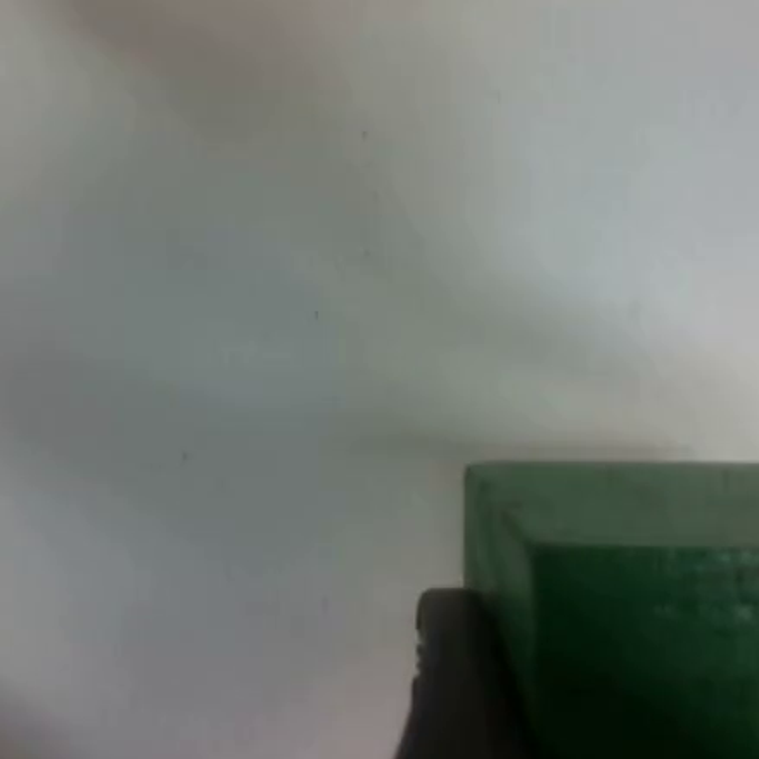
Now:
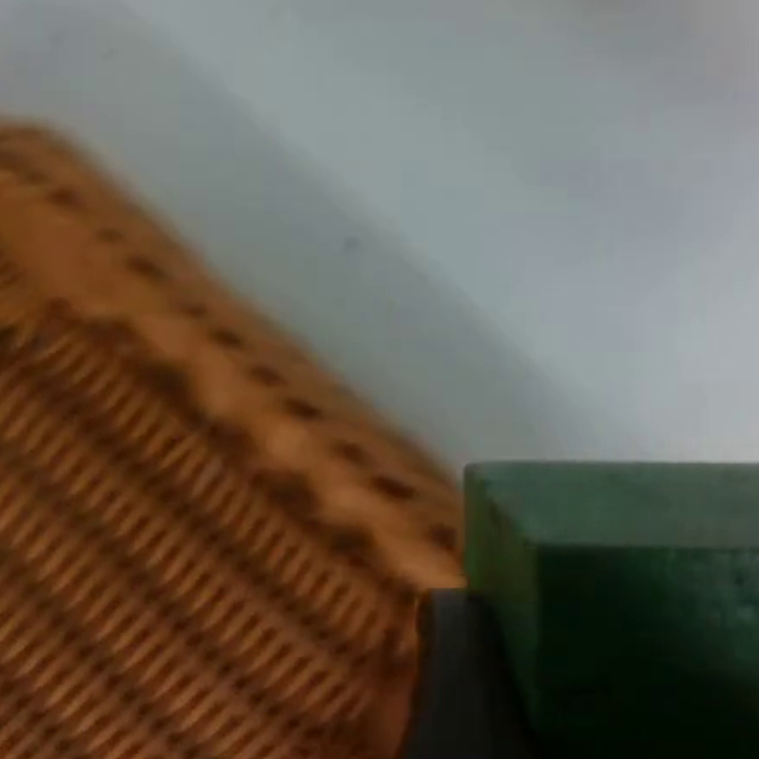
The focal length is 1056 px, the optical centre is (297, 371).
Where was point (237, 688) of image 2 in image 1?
out of view
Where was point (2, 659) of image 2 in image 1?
out of view
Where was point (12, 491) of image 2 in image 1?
out of view
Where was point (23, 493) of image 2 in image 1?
out of view
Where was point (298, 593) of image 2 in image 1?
out of view
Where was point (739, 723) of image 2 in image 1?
on the gripper
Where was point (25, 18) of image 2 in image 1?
out of view
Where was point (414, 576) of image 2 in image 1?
out of view
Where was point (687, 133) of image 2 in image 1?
[154, 290]
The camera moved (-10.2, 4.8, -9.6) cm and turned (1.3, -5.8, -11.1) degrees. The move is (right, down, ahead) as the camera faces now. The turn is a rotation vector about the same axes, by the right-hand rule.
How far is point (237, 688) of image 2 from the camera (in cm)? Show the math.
Match in image 1: out of view, so can't triangulate
Depth: about 27.7 cm
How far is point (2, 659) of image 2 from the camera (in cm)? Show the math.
Match in image 1: out of view, so can't triangulate
Depth: about 28.6 cm
